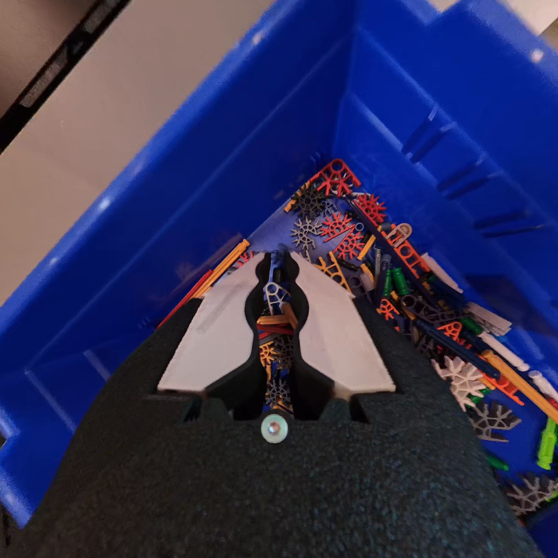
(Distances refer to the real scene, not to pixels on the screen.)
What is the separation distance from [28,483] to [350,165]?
21.3 cm

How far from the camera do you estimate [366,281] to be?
150 millimetres

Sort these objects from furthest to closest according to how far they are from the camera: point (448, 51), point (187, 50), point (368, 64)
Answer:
point (187, 50), point (368, 64), point (448, 51)

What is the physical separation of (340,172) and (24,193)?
0.256 meters

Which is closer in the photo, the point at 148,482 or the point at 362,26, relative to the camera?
the point at 148,482

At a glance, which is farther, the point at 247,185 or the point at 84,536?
the point at 247,185

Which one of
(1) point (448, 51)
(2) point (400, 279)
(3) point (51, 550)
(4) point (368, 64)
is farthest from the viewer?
(2) point (400, 279)

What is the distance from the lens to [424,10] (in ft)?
0.216

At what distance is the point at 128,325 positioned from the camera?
0.146m

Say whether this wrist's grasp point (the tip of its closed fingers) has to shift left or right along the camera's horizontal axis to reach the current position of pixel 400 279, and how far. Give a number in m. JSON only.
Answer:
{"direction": "right", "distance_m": 0.075}

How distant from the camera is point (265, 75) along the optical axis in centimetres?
7.4

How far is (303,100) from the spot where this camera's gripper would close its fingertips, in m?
0.081

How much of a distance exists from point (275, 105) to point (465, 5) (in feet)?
0.182

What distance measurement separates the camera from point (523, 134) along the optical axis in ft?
0.220

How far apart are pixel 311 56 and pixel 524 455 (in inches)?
9.78

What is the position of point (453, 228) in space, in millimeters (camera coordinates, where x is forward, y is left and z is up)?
(116, -86, 25)

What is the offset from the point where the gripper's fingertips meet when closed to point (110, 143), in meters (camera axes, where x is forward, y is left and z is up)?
(0.031, 0.132, 0.090)

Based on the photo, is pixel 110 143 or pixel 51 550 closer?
pixel 51 550

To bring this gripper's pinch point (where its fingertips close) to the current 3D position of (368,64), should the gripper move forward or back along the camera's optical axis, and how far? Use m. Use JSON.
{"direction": "back", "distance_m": 0.062}

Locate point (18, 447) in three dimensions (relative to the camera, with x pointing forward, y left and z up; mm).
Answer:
(93, 103, -67)

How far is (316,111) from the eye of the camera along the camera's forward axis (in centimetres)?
10.6

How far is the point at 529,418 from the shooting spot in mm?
148

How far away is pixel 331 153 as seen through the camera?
150 mm

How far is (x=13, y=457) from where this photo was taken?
0.297 ft

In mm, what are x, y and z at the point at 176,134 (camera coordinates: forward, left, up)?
(69, 30, 43)

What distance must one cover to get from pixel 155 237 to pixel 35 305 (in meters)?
0.046

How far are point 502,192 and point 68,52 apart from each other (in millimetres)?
306
